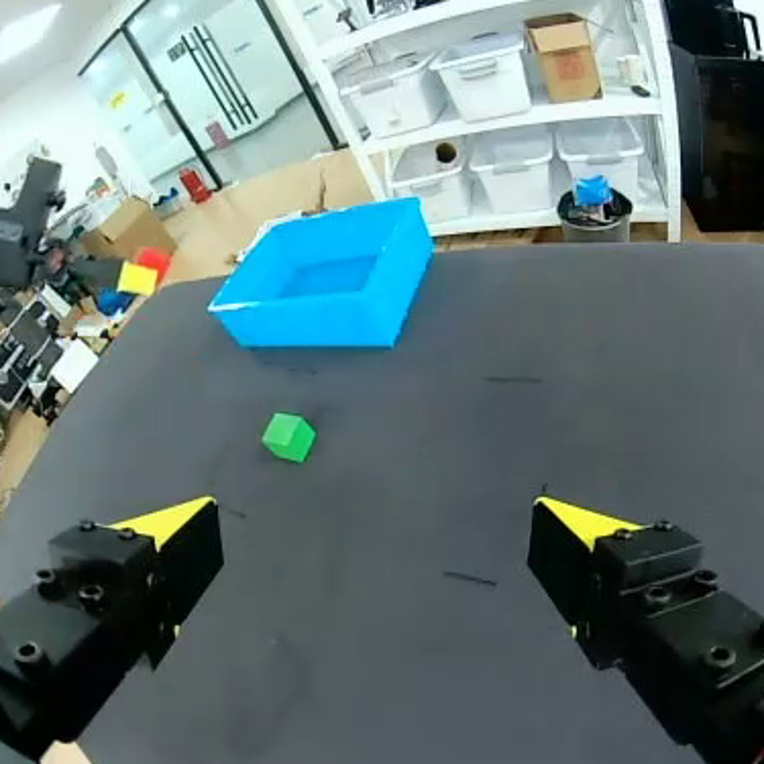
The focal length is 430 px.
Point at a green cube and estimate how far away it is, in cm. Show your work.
Pixel: (290, 437)
Edges: (264, 427), (312, 445)
Span in pixels = √((312 − 264)² + (445 − 427)²) = 51 px
Actual span ≈ 4.5 cm
Depth = focal length × actual span ÷ span in pixels = 430 × 4.5 ÷ 51 = 37.9 cm
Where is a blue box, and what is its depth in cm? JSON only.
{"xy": [300, 326], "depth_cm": 43.9}
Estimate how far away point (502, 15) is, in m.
1.226
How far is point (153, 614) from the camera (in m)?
0.066
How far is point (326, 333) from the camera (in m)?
0.432
